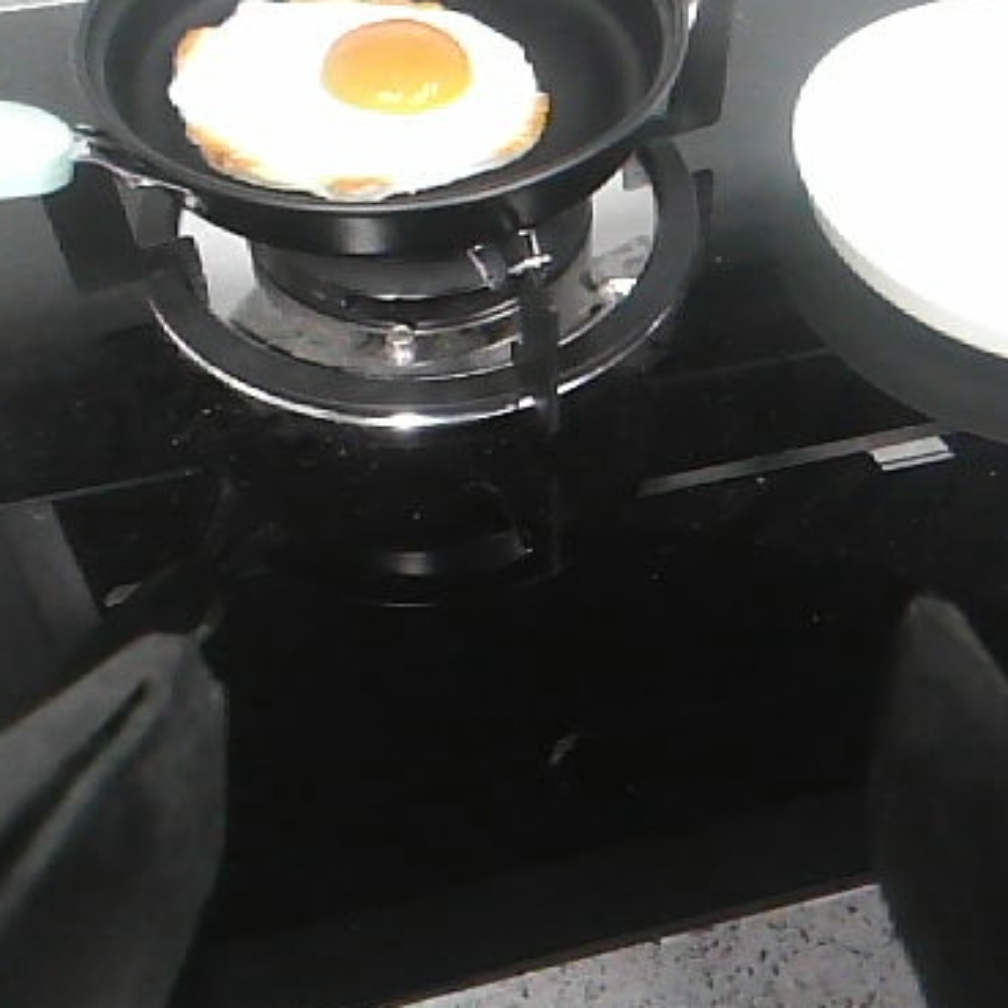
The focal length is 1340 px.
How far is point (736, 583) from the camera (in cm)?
34.8
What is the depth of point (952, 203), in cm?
44.8
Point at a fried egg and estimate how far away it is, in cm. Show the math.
Location: (345, 94)
Opposite edges: (176, 76), (546, 115)
Apparent span = sqrt((546 - 176)**2 + (115 - 76)**2) = 372 px
Real span ~ 10.4 cm
Distance = focal length * real span / apparent span = 1340 * 10.4 / 372 = 37.5 cm
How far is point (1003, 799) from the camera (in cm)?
9.2
